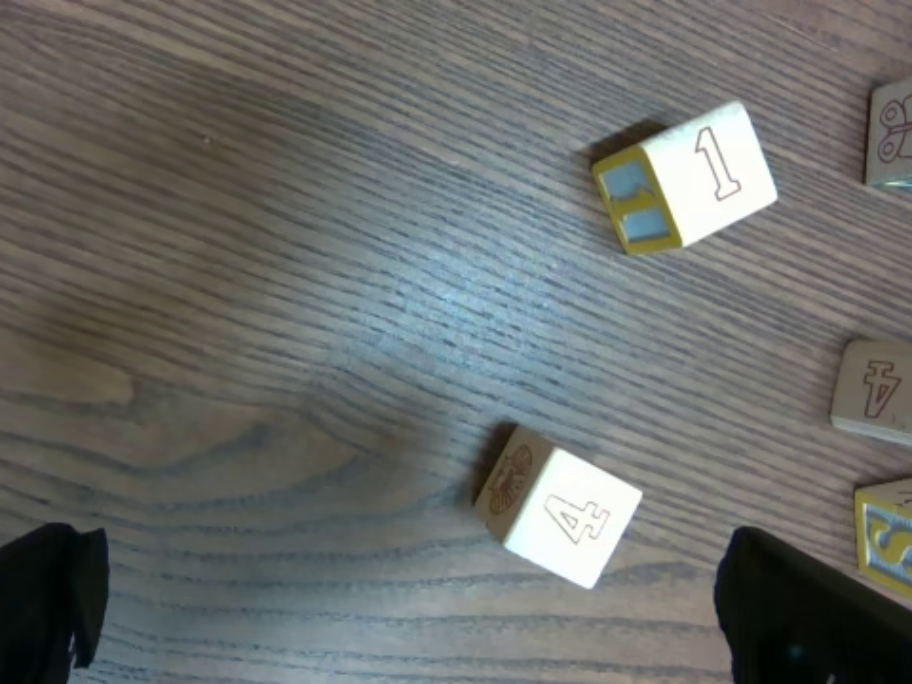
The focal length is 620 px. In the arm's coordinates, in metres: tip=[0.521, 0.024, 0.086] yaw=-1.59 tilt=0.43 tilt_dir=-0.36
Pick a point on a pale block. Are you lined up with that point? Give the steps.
Pale block: at (557, 506)
Where the gripper would land: (339, 443)
Offset right in the image ~ 0.054 m
Offset up in the image ~ -0.012 m
Image right, in the arm's axes = (cos(yaw), sin(yaw)) = (cos(-1.59), sin(-1.59)) = (-0.019, -1.000)
Image up, in the arm's axes = (-sin(yaw), cos(yaw)) = (1.000, -0.019)
Move = offset right * image right + offset up * image up = 0.054 * (-0.019, -1.000) + (-0.012) * (1.000, -0.019) = (-0.013, -0.054) m
Target = tip + move = (0.521, 0.024) + (-0.013, -0.054) = (0.508, -0.030) m
Length of the move = sqrt((-0.013)**2 + (-0.054)**2) = 0.056 m
Lined up (within 0.02 m)? 0.056 >= 0.02, so no
